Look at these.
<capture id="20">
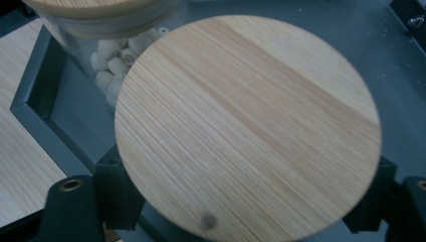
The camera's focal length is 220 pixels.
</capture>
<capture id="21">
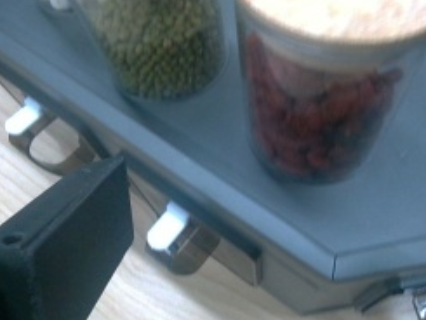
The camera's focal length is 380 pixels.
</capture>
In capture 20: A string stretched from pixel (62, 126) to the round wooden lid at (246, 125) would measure 13.4 cm.
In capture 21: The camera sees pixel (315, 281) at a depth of 13.1 cm.
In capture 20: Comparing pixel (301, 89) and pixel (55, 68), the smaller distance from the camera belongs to pixel (301, 89).
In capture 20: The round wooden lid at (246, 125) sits 5.4 cm from the camera.
